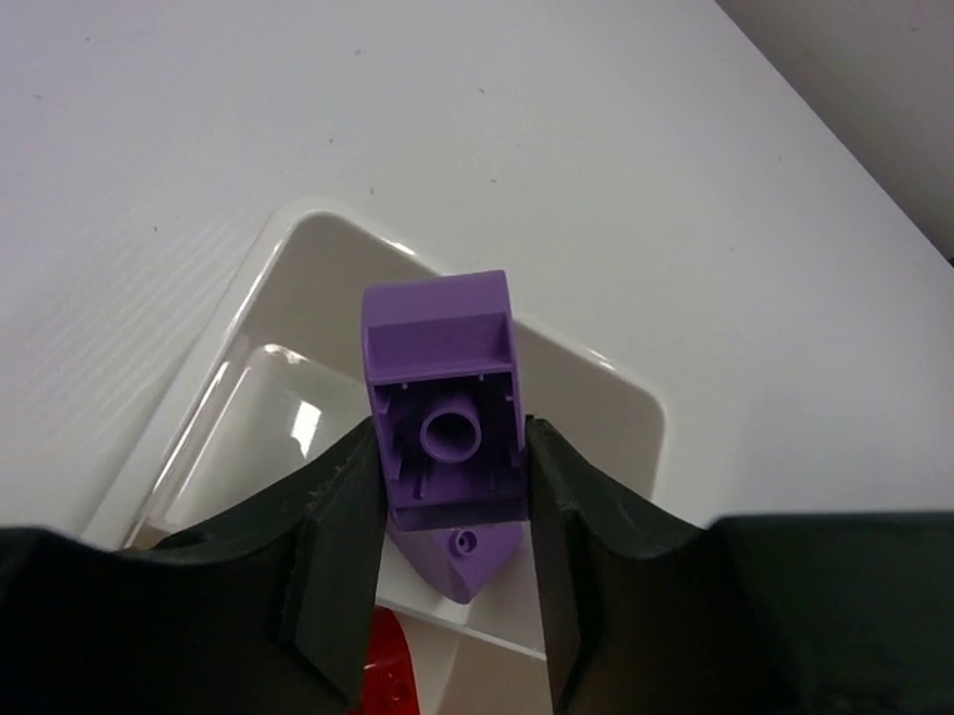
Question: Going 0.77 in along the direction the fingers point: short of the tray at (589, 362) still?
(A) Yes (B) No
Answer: A

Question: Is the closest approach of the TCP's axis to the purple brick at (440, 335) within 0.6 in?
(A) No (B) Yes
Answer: A

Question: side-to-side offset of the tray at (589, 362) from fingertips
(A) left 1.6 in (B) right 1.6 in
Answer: B

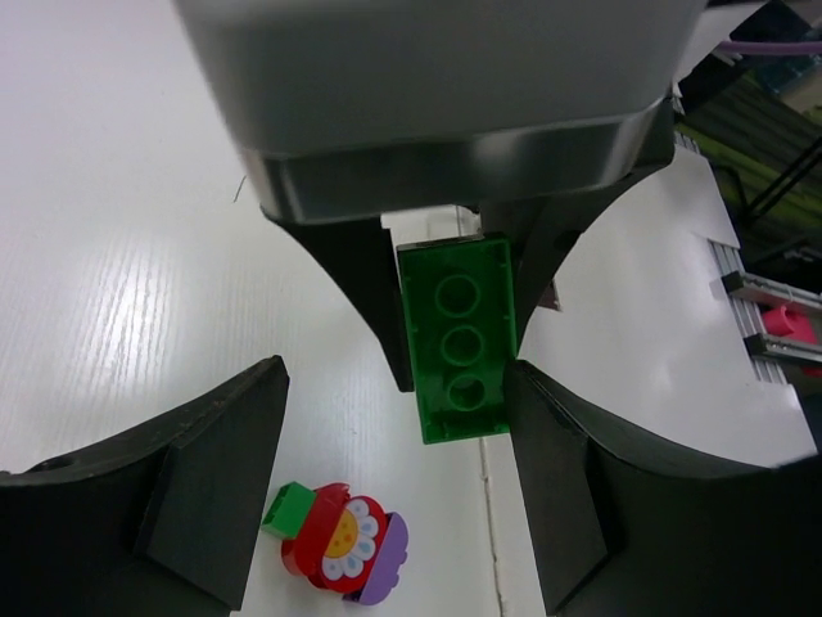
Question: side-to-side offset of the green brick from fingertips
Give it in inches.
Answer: Right 0.8 in.

